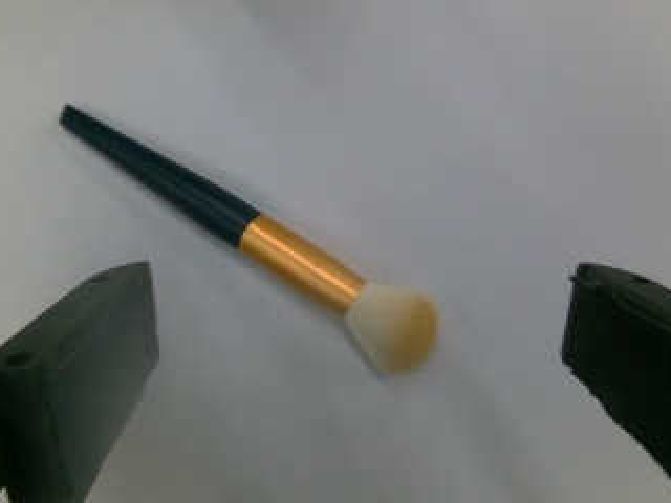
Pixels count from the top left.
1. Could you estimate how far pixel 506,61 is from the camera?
190 millimeters
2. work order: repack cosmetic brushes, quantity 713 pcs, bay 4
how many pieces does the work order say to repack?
the work order says to repack 713 pieces.
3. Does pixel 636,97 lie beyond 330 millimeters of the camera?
no
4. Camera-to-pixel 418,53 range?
190 millimeters
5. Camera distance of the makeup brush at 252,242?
163 millimeters
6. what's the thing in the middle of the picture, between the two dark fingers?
it's a makeup brush.
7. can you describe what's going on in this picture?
a makeup brush with a dark handle, a shiny gold section and pale bristles is lying diagonally on a plain whitish surface. two dark gripper fingers poke in from the left and right edges, and neither one is touching the brush.
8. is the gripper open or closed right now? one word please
open
